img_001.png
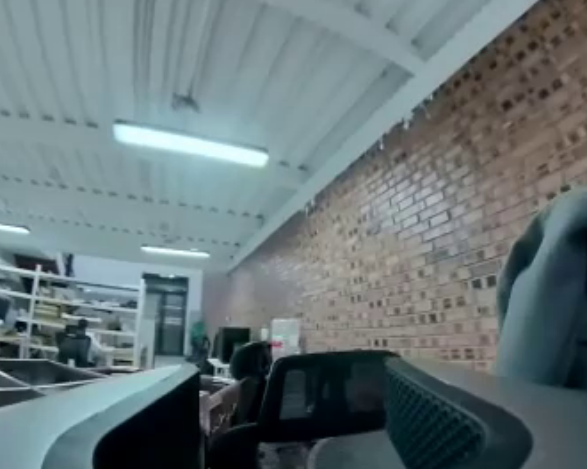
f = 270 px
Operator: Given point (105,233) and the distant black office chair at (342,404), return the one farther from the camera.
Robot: I think point (105,233).
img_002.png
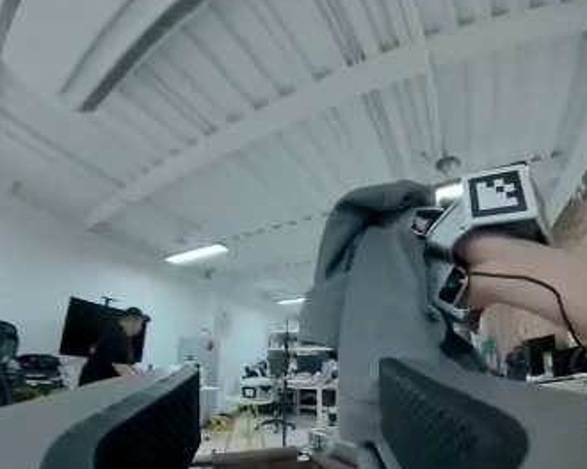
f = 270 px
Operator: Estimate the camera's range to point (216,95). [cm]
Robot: Estimated at 176 cm.
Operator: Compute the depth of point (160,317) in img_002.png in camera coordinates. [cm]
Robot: 416 cm from the camera.
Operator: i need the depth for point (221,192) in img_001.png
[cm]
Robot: Roughly 348 cm.
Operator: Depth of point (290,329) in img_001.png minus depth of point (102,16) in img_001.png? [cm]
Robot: Point (290,329) in img_001.png sits 114 cm further back.
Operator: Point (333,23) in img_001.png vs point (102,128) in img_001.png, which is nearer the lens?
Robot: point (333,23) in img_001.png
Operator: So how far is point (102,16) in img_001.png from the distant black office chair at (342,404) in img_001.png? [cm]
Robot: Around 226 cm.
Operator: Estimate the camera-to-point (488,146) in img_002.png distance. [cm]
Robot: Roughly 211 cm from the viewpoint.
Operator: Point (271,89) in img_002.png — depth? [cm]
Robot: Point (271,89) in img_002.png sits about 174 cm away.
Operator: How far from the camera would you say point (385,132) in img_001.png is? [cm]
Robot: Around 175 cm.
